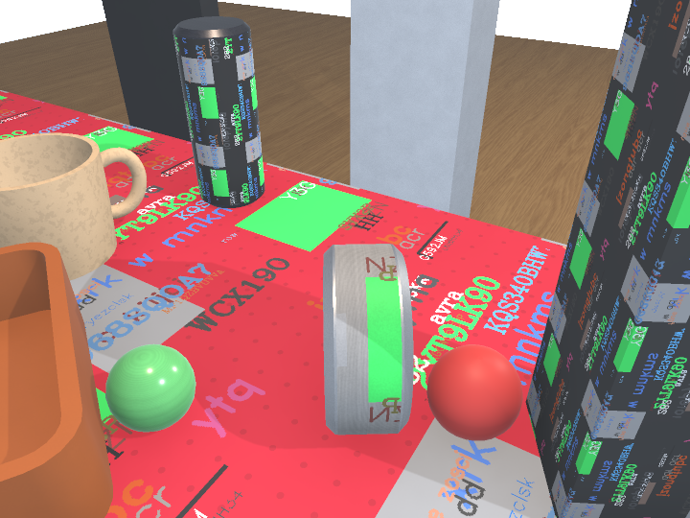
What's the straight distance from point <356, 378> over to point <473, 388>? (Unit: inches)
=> 2
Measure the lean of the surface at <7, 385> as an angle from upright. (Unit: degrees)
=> 90
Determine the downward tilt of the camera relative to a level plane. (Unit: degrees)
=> 34
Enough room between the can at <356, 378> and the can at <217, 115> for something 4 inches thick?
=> Yes
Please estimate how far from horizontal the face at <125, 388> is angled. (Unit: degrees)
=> 48
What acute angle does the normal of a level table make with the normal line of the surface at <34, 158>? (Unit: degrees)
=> 87
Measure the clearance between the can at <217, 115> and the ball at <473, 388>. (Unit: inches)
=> 9
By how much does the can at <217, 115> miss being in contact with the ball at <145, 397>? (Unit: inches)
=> 7
